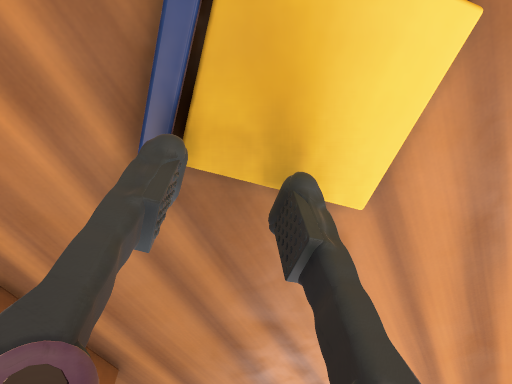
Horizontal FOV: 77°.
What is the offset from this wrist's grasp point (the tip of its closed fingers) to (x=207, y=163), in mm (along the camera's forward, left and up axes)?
(16, 12, 11)

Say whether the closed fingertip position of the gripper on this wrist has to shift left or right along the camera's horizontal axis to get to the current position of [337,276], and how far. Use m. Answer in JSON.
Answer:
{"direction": "right", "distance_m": 0.035}

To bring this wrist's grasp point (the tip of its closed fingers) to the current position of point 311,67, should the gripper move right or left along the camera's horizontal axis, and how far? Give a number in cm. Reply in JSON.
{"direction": "right", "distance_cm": 3.3}

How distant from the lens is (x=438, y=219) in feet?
0.634

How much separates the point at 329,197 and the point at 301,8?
0.288ft

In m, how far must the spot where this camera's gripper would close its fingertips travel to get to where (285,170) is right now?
0.033

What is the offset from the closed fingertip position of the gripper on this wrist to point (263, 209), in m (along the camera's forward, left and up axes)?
(0.047, -0.015, -0.013)

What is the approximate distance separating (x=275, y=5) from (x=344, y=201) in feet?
0.319

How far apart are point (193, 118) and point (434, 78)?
0.104 metres

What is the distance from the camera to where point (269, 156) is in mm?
151

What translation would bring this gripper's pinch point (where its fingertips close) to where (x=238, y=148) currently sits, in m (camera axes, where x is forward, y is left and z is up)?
(0.013, -0.002, 0.017)

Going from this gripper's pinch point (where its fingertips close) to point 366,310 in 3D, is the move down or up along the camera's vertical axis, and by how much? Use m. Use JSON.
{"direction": "down", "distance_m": 0.035}

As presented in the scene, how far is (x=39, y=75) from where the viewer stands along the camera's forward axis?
0.138m

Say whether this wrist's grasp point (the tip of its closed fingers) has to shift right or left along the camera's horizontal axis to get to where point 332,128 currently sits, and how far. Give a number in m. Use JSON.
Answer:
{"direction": "right", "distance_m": 0.045}

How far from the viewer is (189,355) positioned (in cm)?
25.7

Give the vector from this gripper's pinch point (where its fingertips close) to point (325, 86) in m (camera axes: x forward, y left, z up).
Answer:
(0.000, -0.040, 0.042)

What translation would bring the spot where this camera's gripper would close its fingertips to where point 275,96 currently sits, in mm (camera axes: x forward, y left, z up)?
(1, -19, 38)

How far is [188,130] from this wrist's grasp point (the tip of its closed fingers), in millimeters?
32

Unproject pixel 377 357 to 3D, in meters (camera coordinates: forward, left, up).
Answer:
(0.076, -0.029, -0.039)

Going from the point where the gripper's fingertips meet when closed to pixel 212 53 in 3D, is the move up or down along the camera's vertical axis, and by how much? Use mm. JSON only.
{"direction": "up", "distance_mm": 52}
